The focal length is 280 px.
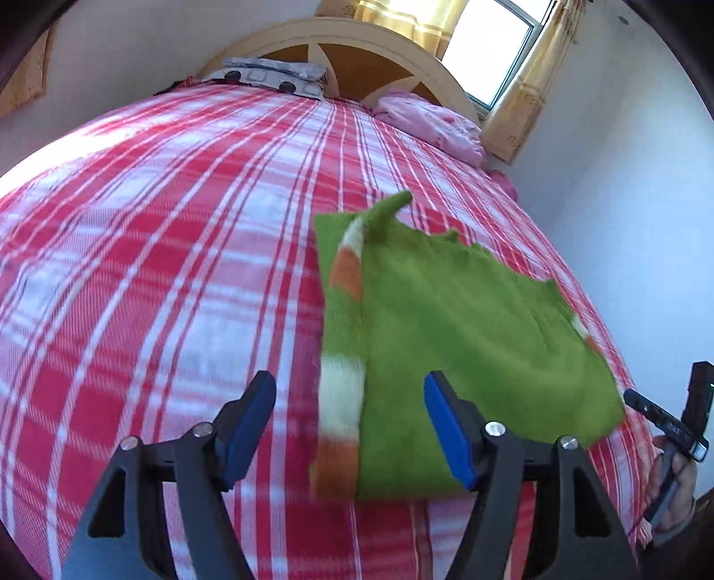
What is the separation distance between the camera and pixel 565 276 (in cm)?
54.0

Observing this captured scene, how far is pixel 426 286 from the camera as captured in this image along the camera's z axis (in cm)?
21.6

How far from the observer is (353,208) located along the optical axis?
0.31 m

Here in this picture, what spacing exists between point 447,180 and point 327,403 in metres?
0.66

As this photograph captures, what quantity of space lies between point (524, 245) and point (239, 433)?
2.134 feet

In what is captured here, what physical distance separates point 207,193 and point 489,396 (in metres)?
0.31

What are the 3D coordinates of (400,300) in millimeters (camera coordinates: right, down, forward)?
(39, -3, 200)

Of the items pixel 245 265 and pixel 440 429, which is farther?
pixel 245 265

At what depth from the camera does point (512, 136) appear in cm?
126.5

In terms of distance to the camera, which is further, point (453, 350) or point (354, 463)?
point (453, 350)

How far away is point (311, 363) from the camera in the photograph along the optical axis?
16.3 centimetres

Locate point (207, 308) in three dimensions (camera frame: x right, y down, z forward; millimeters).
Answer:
(-90, 3, 159)

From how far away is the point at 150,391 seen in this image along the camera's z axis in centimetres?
11.2

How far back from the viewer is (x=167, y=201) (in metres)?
0.21

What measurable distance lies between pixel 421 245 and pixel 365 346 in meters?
0.18

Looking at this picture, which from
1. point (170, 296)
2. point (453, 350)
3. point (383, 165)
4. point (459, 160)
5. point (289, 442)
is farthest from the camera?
point (459, 160)

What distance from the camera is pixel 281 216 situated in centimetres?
25.0
